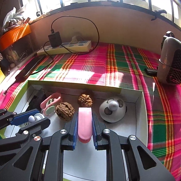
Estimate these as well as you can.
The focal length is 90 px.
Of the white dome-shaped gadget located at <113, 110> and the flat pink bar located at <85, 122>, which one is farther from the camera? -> the white dome-shaped gadget
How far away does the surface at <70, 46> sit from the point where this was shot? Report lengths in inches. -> 11.9 in
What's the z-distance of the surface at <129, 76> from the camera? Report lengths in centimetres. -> 20.0 cm
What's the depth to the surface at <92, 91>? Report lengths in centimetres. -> 14.6 cm
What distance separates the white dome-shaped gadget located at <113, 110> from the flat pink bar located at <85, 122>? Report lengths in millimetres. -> 46 mm
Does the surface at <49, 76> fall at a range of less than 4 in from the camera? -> no
